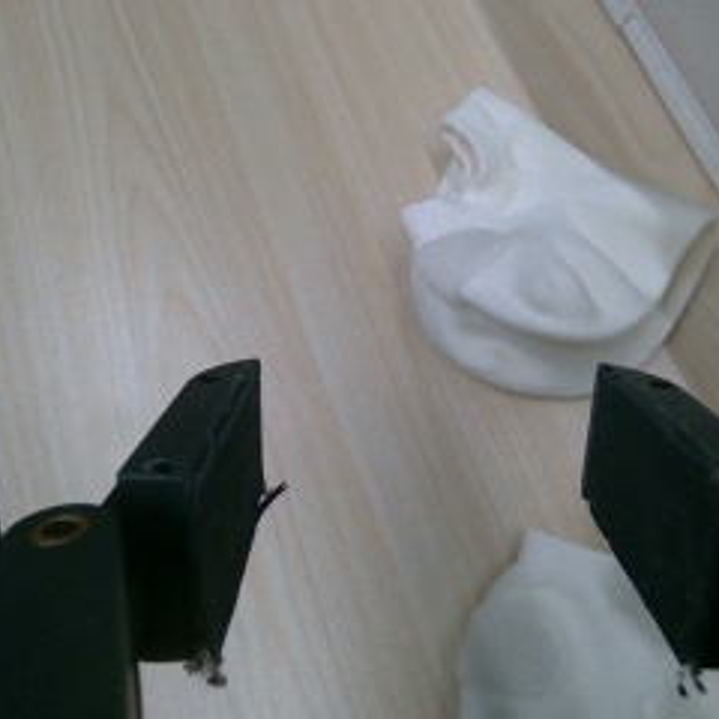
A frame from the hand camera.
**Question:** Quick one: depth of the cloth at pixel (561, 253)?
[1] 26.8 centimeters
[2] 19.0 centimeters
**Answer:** 2

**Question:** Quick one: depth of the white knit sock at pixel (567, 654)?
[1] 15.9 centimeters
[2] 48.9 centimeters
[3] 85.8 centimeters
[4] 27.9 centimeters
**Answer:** 1

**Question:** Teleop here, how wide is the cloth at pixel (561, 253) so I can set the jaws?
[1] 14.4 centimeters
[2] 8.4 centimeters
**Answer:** 2

